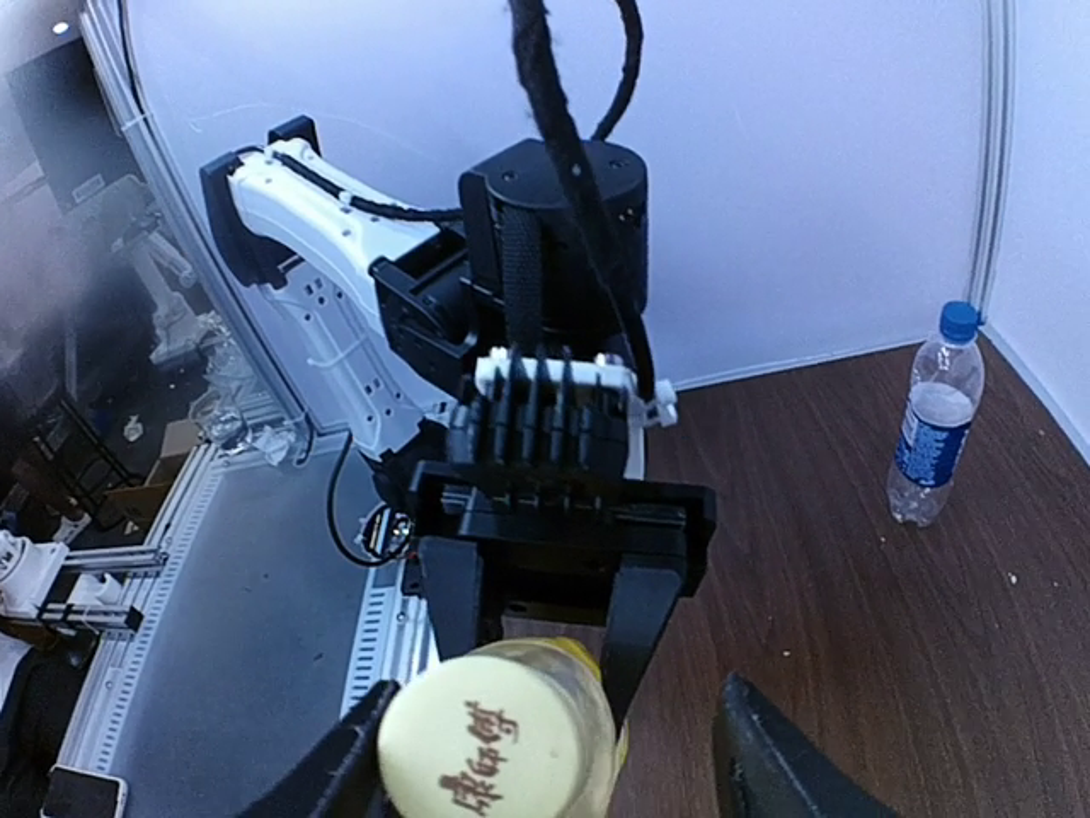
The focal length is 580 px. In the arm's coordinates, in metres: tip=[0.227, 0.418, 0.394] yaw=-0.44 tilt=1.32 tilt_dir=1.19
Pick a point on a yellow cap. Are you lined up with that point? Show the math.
Yellow cap: at (494, 750)
Where the gripper would land if it went straight down: (562, 715)
Error right in the picture ≈ -0.004 m
Error up in the picture ≈ -0.014 m
Picture right, in the arm's axes = (cos(yaw), sin(yaw)) = (cos(-0.44), sin(-0.44)) = (0.905, -0.426)
Picture up, in the arm's axes = (-sin(yaw), cos(yaw)) = (0.426, 0.905)
Move = error right * picture right + error up * picture up = -0.004 * (0.905, -0.426) + (-0.014) * (0.426, 0.905) = (-0.010, -0.011) m
Goal = tip + move = (0.227, 0.418) + (-0.010, -0.011) = (0.217, 0.407) m
Length of the move = sqrt((-0.010)^2 + (-0.011)^2) = 0.015 m
Lined up (within 0.02 m)? 0.015 < 0.02, so yes
